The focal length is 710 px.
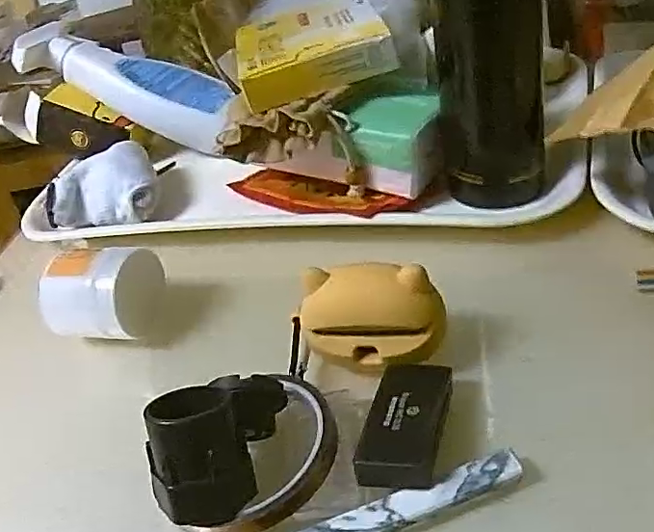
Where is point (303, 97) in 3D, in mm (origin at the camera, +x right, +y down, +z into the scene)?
(-17, -108, 455)

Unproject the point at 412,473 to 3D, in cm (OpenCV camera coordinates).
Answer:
(3.4, 8.3, 28.0)

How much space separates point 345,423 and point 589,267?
6.69 inches

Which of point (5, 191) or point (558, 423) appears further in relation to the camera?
point (5, 191)

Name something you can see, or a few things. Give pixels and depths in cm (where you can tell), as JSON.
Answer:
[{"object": "tape ring", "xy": [317, 449]}, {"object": "small black box", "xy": [404, 425], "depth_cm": 29.9}, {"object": "marbled stick", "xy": [384, 517], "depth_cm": 27.7}, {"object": "white jar", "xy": [100, 294], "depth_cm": 39.2}, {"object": "black cylinder", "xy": [201, 464], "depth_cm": 27.9}, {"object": "yellow frog-shaped case", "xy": [375, 319], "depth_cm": 32.8}]

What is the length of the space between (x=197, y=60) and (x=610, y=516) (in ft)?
1.653

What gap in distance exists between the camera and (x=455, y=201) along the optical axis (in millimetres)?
463

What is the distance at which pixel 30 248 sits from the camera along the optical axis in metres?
0.561

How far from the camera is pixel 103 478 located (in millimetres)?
342

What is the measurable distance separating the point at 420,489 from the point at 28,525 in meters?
0.202

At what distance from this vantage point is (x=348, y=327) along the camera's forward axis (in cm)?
33.4

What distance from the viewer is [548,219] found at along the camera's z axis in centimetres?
43.7

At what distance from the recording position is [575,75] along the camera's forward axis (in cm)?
58.5

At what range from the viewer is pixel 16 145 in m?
0.913

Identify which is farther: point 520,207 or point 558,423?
point 520,207

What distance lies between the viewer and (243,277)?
0.451 meters

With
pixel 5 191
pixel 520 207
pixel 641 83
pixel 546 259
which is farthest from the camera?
pixel 5 191

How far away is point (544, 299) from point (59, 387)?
0.284 m
